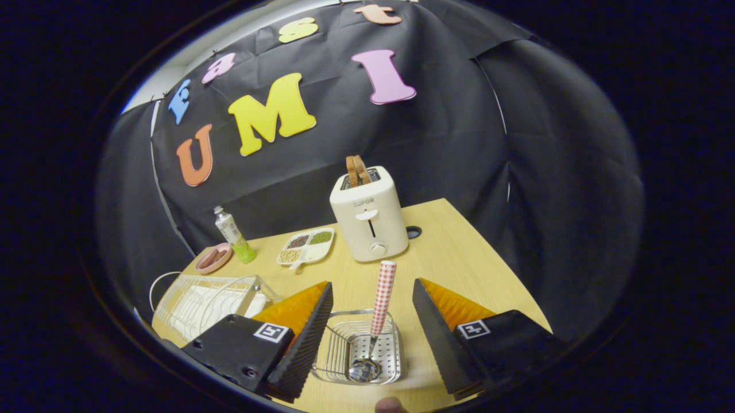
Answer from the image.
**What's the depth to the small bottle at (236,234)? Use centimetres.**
43.5 centimetres

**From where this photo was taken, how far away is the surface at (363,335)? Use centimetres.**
19.9 centimetres

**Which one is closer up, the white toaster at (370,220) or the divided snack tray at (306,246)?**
the white toaster

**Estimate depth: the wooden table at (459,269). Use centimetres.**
28.2 centimetres

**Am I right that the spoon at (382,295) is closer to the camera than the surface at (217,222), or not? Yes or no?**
yes

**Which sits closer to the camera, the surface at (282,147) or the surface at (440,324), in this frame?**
the surface at (440,324)

